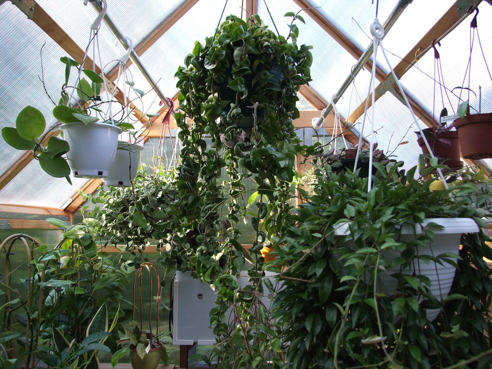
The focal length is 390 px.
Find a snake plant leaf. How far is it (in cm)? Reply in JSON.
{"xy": [99, 322], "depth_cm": 136.1}
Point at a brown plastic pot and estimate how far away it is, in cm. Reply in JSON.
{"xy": [445, 150], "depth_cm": 136.2}
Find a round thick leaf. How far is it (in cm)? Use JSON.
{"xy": [30, 123], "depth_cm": 91.8}
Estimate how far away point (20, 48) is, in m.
1.44
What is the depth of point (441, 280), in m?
0.73
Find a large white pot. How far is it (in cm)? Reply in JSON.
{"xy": [435, 249], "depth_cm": 72.5}
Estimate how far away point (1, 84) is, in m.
1.46
